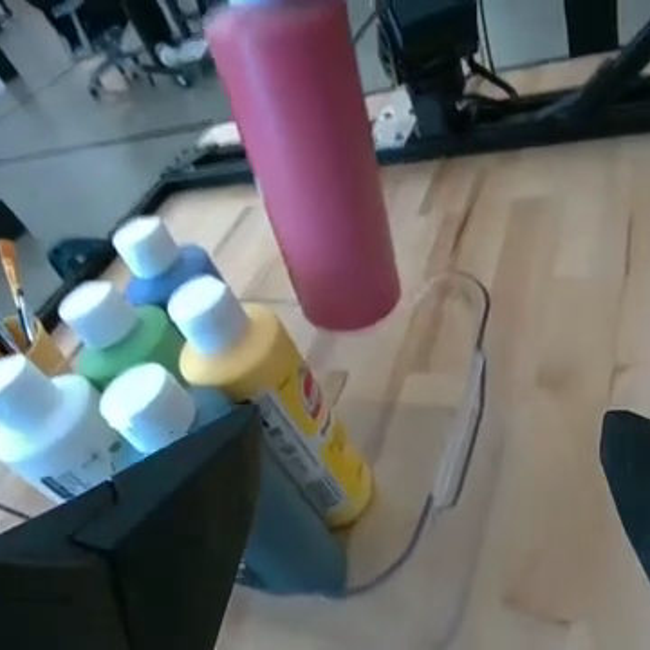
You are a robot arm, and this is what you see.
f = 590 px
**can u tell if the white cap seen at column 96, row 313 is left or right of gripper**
The side of the gripper that the white cap seen at column 96, row 313 is on is the left.

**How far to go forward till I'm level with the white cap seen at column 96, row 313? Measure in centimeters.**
The forward offset of the white cap seen at column 96, row 313 from the gripper's fingertips along the approach axis is 15.7 cm.

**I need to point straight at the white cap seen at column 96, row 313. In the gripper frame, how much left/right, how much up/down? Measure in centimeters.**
In gripper coordinates, pointing the fingers straight at the white cap seen at column 96, row 313 calls for a shift of 14.1 cm left and 2.9 cm down.

